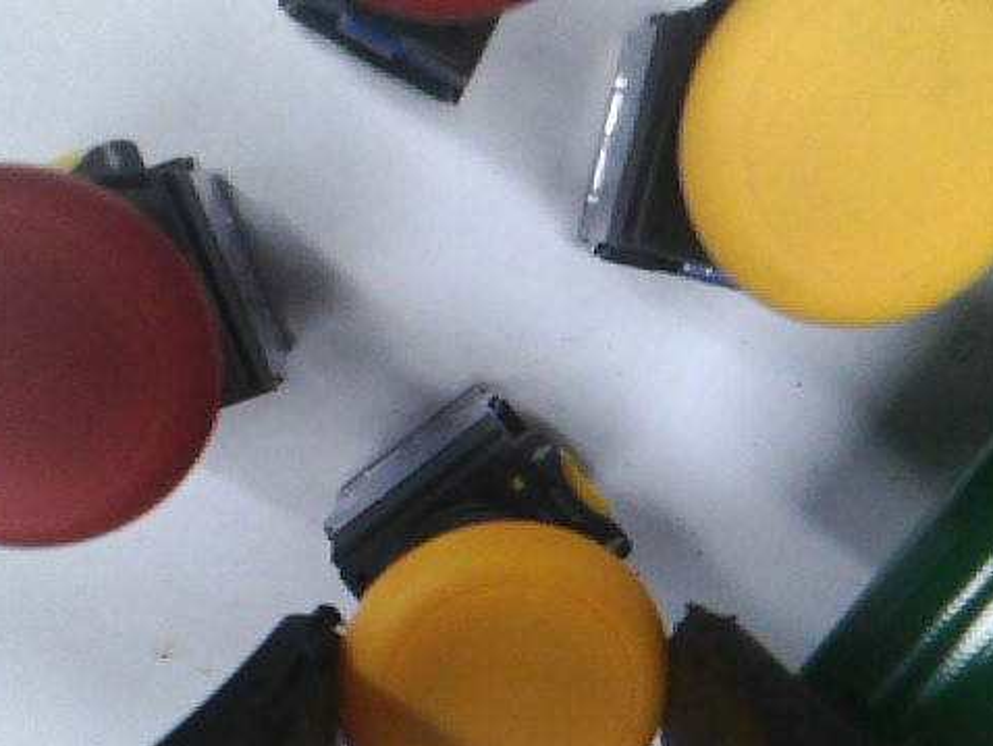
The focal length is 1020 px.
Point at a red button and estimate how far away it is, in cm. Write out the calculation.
Pixel: (32, 362)
Endpoints: (30, 169), (30, 543)
Size in the image = 543 - 169 = 374 px
Actual size: about 3.7 cm
Distance = focal length * actual size / size in the image = 1020 * 3.7 / 374 = 10.1 cm
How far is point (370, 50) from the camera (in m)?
0.157
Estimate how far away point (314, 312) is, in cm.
17.8
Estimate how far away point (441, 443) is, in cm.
16.0
